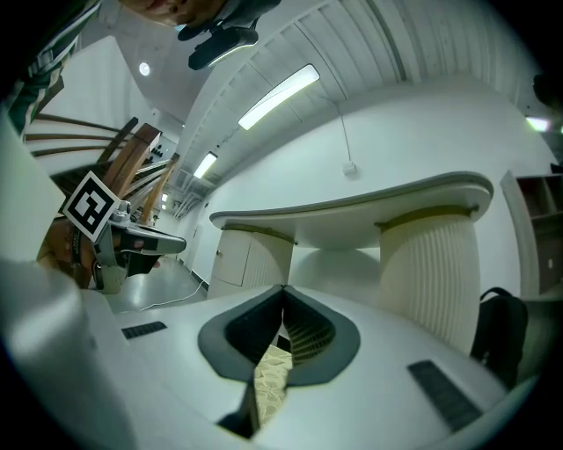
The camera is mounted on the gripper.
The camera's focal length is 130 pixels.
Need depth of the surface at (269,140) from the camera. -> The camera is 1.98 metres from the surface at (269,140).
How far is the surface at (208,158) from the surface at (354,126)? -> Roughly 2.37 metres in a straight line.
what is distance of the surface at (208,158) to the camera -> That's 2.15 metres.
